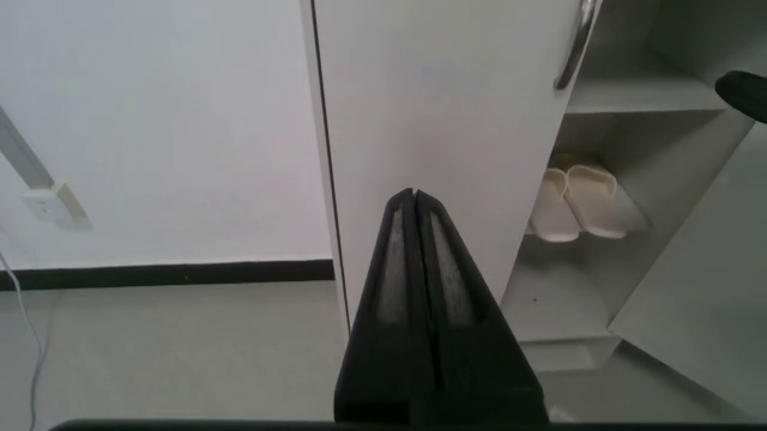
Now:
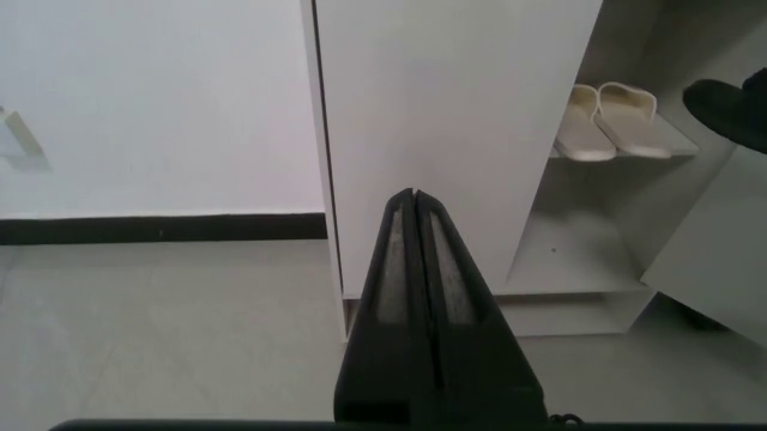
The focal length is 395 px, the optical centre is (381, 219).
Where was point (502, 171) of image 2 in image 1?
[483, 259]
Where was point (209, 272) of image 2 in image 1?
[230, 314]
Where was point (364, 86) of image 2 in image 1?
[371, 209]
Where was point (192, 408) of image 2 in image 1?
out of view
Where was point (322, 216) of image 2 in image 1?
[330, 257]
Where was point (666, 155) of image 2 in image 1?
[622, 234]
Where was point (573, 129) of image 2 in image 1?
[544, 209]
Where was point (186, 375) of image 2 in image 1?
[215, 411]
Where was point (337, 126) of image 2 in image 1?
[349, 235]
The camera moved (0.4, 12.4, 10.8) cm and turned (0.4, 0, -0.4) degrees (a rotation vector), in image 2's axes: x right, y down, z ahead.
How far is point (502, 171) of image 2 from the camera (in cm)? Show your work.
Same point in image 1: (483, 259)
Lens distortion: small
Corrected for the turn = (483, 259) rotated by (-0.4, 0, 0.4) degrees = (483, 262)
Parallax in y = 262 - 171 = 91 px
Pixels from centre = 262 - 219 = 43 px
Depth = (focal length * move down - pixels from centre * move ahead) / parallax = (395 * 12.4 - 43 * 10.8) / 91 = (4898 - 464.4) / 91 = 4433.6 / 91 = 48.7 cm
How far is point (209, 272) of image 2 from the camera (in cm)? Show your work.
Same point in image 1: (230, 314)
Lens distortion: small
Corrected for the turn = (230, 314) rotated by (-0.4, 0, 0.4) degrees = (229, 316)
Parallax in y = 316 - 272 = 44 px
Pixels from centre = 316 - 219 = 97 px
Depth = (focal length * move down - pixels from centre * move ahead) / parallax = (395 * 12.4 - 97 * 10.8) / 44 = (4898 - 1047.6) / 44 = 3850.4 / 44 = 87.5 cm
